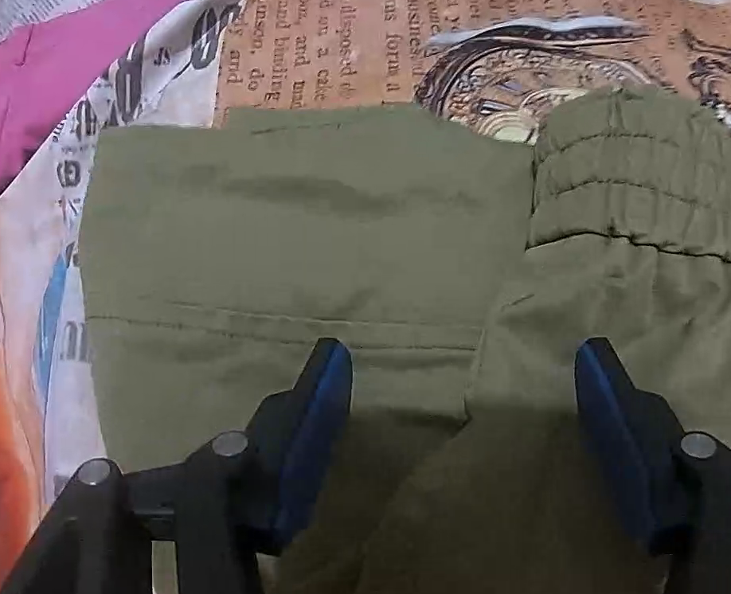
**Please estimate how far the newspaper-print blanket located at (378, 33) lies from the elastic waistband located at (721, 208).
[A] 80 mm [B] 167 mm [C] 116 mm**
B

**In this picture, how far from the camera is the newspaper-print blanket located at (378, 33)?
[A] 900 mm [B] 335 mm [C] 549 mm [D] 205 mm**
D

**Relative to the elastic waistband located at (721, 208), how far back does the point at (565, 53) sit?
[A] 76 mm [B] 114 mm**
A

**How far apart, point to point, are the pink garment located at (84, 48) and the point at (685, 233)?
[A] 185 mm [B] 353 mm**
B

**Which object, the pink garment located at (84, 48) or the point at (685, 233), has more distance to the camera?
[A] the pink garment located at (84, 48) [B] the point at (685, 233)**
A

